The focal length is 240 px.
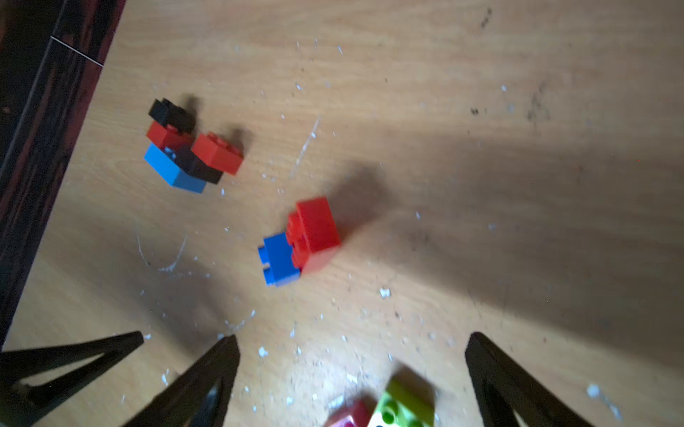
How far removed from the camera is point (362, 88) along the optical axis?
0.209 metres

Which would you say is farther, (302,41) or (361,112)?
(302,41)

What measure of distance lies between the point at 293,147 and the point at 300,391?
0.627 feet

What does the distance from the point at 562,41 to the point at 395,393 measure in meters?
0.240

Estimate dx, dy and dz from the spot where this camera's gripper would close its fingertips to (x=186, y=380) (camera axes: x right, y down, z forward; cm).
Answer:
(-4.8, -0.4, -2.4)

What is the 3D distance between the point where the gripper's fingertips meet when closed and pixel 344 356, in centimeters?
9.5

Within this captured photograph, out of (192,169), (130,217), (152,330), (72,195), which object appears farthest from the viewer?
(72,195)

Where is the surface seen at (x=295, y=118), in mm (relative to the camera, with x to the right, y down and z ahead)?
(-48, -84, 231)

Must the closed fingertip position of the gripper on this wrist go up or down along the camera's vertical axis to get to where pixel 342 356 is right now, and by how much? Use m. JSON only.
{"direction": "down", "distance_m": 0.049}

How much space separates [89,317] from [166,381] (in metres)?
0.163

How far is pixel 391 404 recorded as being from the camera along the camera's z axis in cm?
14.2

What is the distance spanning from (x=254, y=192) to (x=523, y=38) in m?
0.243

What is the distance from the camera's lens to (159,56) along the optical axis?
0.347 meters

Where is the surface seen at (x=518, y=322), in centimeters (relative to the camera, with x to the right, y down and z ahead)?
(10.3, 6.1, 14.2)

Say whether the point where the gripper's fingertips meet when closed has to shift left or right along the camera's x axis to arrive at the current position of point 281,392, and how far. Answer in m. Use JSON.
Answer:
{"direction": "left", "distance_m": 0.051}

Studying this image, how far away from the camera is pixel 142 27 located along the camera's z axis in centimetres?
38.1

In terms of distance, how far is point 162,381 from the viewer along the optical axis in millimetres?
238

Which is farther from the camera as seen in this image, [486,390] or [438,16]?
[438,16]

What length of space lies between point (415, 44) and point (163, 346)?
359 millimetres

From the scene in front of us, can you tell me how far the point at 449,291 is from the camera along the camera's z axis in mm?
158

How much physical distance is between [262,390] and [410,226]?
0.568 ft

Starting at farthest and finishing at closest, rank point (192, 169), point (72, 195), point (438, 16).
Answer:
1. point (72, 195)
2. point (192, 169)
3. point (438, 16)

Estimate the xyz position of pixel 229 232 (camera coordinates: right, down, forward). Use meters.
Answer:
(-0.115, 0.019, 0.238)

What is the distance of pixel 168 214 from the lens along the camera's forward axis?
0.277 meters

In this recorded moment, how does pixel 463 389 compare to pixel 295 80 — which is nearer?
pixel 463 389

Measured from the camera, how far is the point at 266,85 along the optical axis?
0.253 metres

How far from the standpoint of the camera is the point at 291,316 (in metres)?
0.198
